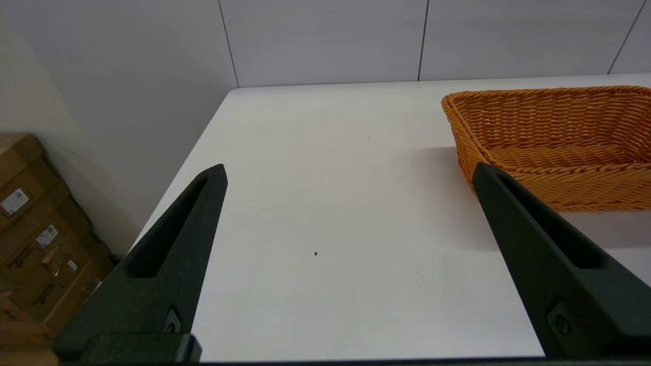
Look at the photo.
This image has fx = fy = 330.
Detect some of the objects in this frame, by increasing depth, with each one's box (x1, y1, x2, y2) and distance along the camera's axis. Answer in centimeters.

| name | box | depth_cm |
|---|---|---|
| brown wicker basket | [442, 86, 651, 211] | 47.7 |
| brown cardboard box | [0, 133, 43, 187] | 81.3 |
| brown cardboard box | [0, 158, 58, 233] | 82.7 |
| brown cardboard box | [0, 196, 91, 289] | 83.9 |
| brown cardboard box | [8, 247, 90, 322] | 89.4 |
| brown cardboard box | [43, 260, 102, 331] | 105.7 |

